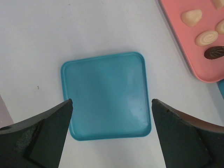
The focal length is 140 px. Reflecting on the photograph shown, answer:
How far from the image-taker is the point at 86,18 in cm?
29.4

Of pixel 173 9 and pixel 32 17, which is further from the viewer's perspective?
pixel 32 17

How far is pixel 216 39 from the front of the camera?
0.268 metres

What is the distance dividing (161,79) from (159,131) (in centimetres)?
18.7

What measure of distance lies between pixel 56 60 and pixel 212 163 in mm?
319

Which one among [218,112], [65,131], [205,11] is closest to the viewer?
[65,131]

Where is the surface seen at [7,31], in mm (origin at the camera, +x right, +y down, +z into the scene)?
(-247, -125, 316)

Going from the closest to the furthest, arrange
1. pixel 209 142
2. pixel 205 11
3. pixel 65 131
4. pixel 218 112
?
pixel 209 142 < pixel 65 131 < pixel 205 11 < pixel 218 112

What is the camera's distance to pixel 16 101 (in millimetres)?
337

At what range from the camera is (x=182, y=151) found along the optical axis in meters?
0.085

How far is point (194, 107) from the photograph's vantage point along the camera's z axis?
295mm

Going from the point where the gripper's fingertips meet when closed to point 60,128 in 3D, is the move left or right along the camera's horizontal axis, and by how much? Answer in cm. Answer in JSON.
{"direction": "left", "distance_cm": 4.3}

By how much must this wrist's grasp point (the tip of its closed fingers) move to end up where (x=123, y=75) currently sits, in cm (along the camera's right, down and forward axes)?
(2.4, -3.8, 15.2)

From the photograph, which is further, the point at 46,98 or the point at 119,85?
the point at 46,98

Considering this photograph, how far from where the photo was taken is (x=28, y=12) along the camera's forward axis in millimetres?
306

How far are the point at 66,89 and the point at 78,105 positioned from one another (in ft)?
0.157

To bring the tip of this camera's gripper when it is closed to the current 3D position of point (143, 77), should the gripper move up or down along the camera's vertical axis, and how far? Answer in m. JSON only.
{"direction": "up", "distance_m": 0.035}

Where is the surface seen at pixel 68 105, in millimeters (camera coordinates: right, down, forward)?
(-45, 21, 137)

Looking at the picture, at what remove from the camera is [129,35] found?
0.290m

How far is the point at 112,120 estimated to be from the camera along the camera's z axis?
31.7 cm

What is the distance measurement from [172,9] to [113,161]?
0.363 metres

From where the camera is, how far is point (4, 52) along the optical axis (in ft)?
1.062

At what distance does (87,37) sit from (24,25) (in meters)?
0.151

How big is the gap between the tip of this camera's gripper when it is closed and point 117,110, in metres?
0.168

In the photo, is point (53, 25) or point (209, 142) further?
point (53, 25)

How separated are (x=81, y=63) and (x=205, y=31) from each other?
10.23 inches

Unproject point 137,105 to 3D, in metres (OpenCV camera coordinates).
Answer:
(0.053, 0.046, 0.307)
